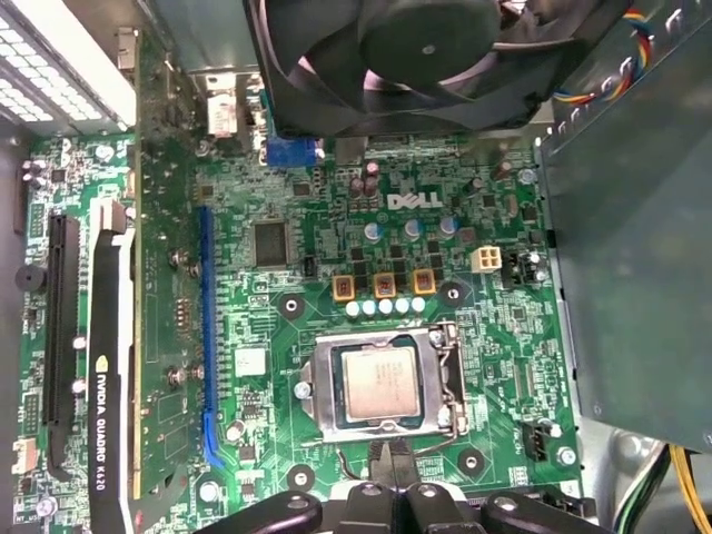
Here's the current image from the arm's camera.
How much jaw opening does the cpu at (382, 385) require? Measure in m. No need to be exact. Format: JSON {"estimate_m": 0.03}
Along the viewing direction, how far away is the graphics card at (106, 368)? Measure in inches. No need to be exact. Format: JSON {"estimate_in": 5}
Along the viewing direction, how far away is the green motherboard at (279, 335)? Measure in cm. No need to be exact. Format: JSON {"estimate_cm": 20}
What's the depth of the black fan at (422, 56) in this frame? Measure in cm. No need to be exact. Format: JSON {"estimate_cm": 12}
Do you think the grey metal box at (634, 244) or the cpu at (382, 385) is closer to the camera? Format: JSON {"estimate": "grey metal box"}
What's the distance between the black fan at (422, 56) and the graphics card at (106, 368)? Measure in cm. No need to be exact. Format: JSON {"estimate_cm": 13}
